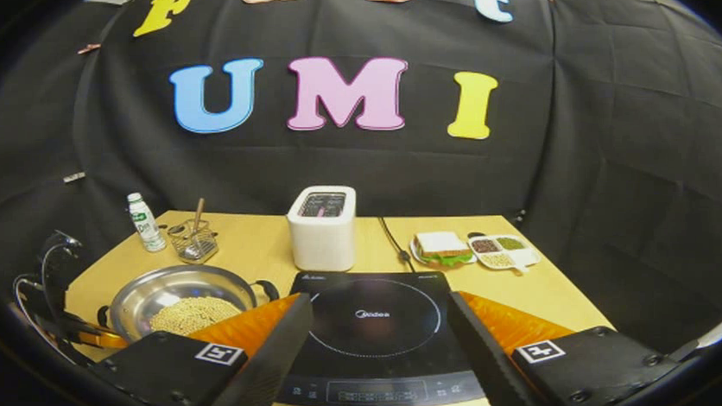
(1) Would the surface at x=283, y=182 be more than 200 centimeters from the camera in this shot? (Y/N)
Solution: N
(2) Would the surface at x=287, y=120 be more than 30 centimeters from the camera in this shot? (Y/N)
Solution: Y
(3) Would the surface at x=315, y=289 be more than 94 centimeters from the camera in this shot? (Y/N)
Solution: N
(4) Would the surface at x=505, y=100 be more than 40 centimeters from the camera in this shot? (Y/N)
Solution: Y
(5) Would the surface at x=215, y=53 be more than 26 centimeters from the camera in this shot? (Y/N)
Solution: Y
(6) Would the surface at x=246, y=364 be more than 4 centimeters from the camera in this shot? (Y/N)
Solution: Y
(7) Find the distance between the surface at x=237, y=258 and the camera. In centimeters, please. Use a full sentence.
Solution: Relative to the camera, the surface at x=237, y=258 sits at a depth of 57.8 centimeters.
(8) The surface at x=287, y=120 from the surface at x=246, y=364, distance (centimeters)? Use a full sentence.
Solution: The direct distance between the surface at x=287, y=120 and the surface at x=246, y=364 works out to 80.7 centimeters.
